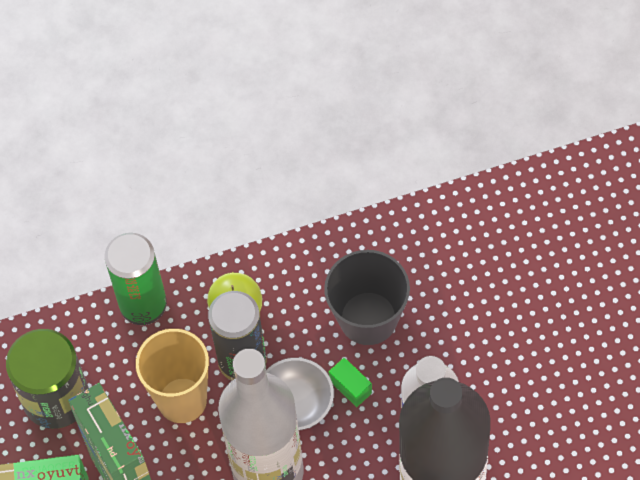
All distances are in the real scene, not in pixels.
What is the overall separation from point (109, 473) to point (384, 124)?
4.483ft

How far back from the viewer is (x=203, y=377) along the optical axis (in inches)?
86.82

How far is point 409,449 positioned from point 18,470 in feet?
1.437

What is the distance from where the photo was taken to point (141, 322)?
7.679ft

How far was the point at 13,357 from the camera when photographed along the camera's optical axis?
2.222m

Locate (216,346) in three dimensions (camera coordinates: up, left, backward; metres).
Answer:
(-0.113, 0.110, -2.250)

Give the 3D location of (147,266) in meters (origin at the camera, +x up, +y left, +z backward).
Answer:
(-0.028, 0.182, -2.237)

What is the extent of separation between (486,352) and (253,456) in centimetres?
33.1

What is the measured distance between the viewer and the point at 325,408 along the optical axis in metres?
2.283

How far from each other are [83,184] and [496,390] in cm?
121.7

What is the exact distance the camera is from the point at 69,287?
3.276 metres

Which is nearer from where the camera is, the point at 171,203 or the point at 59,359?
the point at 59,359

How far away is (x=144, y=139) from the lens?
11.098 ft

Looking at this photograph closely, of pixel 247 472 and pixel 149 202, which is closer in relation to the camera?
pixel 247 472

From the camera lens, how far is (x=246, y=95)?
3410 millimetres

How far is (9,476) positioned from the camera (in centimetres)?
220.6

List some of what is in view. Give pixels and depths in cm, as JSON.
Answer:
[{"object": "can", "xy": [136, 278], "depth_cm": 223.8}, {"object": "cup", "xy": [175, 373], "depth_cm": 230.7}]
